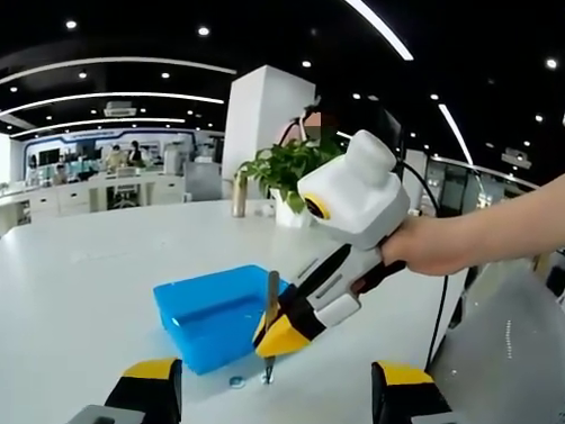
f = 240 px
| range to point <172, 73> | 318 cm |
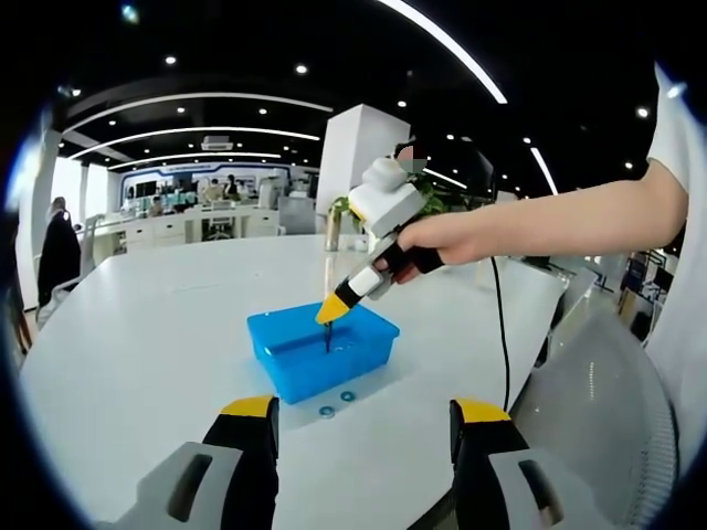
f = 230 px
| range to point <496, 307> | 56 cm |
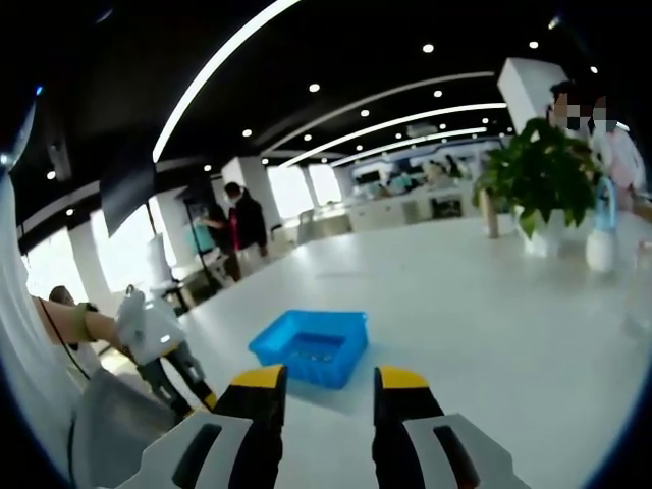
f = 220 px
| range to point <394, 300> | 45 cm |
